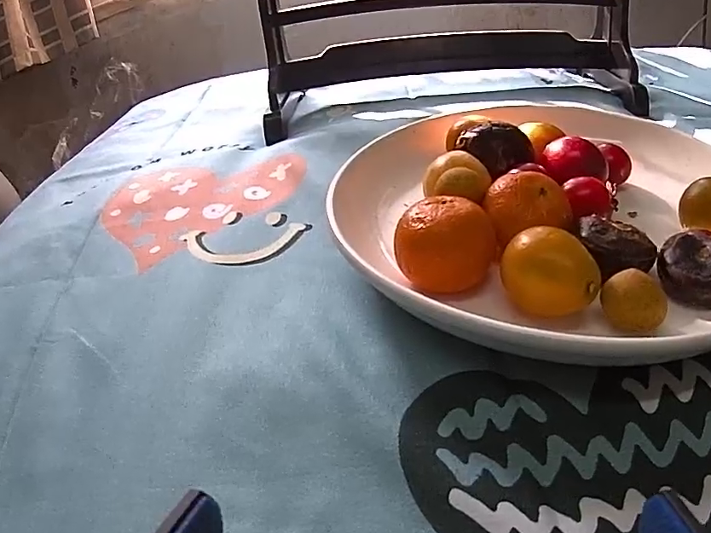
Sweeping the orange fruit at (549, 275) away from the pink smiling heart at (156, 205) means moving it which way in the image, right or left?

right

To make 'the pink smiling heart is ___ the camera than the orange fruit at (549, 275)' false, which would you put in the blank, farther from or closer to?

closer to

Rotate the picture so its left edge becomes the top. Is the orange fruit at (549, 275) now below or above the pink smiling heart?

below

